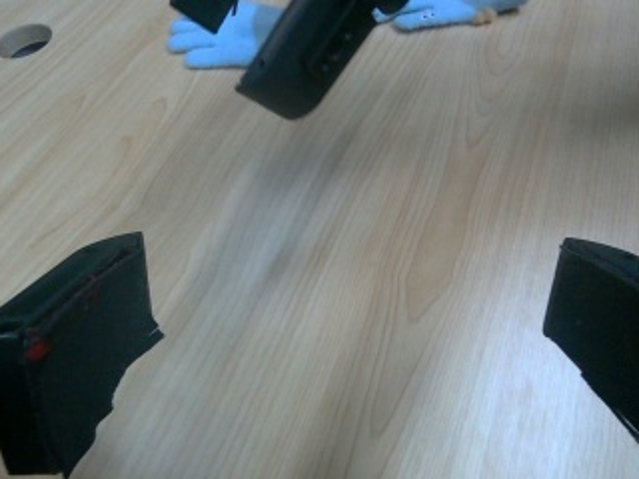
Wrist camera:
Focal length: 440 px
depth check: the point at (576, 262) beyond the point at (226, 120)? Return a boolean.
false
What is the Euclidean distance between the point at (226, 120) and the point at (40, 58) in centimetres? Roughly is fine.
19
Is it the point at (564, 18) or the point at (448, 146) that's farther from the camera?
point at (564, 18)
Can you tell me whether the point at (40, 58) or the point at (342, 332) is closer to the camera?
point at (342, 332)
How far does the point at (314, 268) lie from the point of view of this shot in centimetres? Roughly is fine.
24
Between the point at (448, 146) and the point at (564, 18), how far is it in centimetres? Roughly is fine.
17
